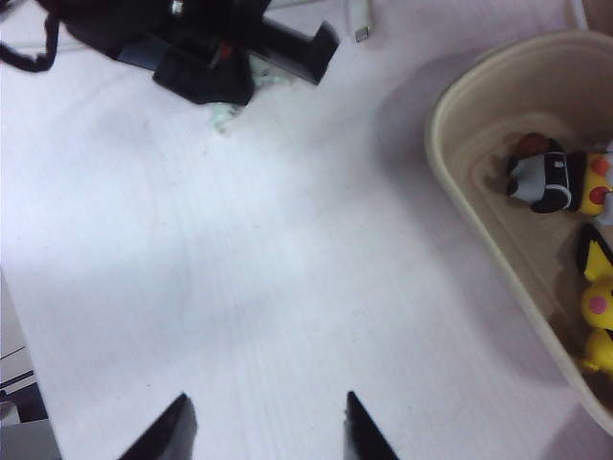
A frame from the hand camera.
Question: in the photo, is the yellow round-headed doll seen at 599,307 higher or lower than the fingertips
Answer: Higher.

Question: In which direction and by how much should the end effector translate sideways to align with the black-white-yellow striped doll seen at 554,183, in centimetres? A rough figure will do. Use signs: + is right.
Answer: +12

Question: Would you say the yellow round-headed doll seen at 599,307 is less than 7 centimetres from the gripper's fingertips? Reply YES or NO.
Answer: NO.

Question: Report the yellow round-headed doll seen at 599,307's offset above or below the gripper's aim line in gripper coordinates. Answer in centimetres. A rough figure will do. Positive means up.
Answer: -6

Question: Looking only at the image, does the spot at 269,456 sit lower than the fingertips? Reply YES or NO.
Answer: YES.

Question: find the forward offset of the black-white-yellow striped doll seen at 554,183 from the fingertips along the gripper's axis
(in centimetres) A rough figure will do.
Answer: 13

